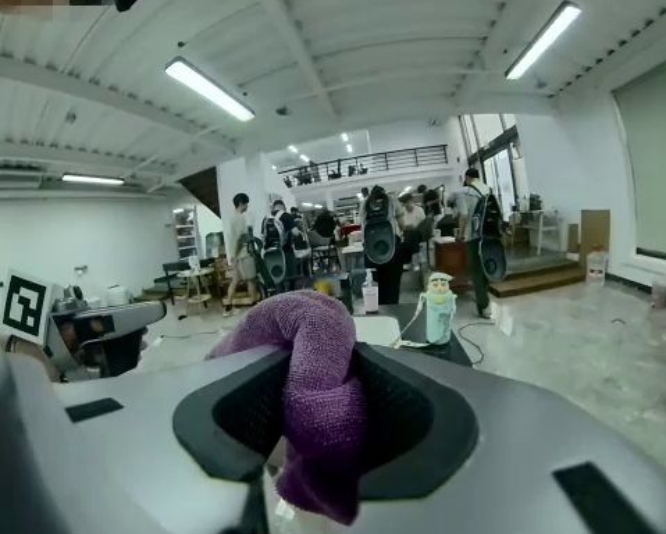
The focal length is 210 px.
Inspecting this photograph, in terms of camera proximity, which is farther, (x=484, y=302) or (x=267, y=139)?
(x=267, y=139)

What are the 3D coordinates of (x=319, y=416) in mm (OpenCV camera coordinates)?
(-5, 63, 81)

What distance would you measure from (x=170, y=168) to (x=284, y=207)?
2906 millimetres

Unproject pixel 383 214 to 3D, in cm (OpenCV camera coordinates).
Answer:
(51.7, -52.7, 207.9)

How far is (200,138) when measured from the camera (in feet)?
8.01

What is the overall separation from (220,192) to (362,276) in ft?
10.06

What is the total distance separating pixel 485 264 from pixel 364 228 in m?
1.33

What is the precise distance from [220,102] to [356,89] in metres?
1.69

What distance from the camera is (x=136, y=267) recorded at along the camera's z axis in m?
3.79

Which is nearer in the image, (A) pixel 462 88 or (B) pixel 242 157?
(A) pixel 462 88

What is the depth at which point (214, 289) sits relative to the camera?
11.598ft

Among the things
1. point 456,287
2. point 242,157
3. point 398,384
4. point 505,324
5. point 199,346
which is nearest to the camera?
point 398,384

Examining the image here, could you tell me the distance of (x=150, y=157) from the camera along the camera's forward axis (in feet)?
8.66

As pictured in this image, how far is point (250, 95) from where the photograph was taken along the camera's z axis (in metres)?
1.92

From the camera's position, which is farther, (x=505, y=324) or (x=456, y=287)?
(x=456, y=287)

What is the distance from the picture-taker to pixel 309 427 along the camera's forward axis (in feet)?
0.27

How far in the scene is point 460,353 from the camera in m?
0.57

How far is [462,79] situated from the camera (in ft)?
6.24

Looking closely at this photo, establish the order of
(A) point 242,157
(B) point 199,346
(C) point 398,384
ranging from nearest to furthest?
(C) point 398,384 < (B) point 199,346 < (A) point 242,157

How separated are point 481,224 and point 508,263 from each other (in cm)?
167.2

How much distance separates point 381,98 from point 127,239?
5.74 metres

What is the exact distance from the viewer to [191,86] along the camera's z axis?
1.21 m

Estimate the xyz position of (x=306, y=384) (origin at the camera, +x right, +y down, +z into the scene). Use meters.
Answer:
(-0.011, 0.050, 0.084)
